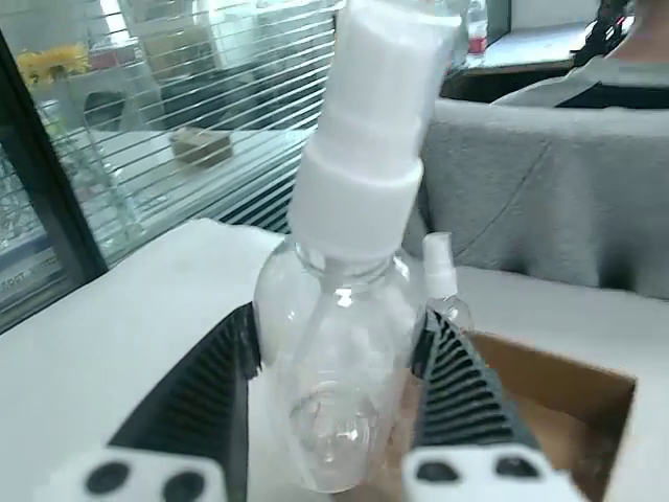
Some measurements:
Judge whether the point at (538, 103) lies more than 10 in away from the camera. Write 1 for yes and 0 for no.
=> 1
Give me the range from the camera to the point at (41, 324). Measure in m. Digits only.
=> 0.600
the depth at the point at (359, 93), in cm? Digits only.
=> 8.8
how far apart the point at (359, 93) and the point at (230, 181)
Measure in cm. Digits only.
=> 82.3
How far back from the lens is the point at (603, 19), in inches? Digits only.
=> 41.7
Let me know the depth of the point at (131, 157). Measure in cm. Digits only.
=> 70.9
